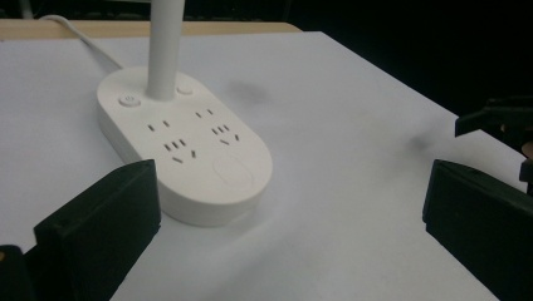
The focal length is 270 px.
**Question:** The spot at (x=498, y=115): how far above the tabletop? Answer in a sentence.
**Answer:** Its height is 91 mm.

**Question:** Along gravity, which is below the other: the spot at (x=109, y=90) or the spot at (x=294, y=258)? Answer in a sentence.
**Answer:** It's the spot at (x=294, y=258).

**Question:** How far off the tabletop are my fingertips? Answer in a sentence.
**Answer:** I'd estimate 106 mm.

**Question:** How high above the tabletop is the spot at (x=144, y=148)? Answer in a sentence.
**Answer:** Its height is 29 mm.

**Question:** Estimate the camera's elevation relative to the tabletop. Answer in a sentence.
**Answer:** The camera is at 179 mm.

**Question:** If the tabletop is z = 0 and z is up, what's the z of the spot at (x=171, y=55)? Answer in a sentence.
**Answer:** It's 74 mm up.

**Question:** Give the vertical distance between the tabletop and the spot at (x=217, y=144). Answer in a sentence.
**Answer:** It's 30 mm up.

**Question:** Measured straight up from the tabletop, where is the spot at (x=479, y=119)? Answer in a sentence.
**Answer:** Its height is 78 mm.

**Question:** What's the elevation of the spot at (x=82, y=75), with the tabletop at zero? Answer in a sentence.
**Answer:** It's 0 mm up.

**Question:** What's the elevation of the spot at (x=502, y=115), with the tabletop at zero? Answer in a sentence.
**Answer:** Its height is 93 mm.

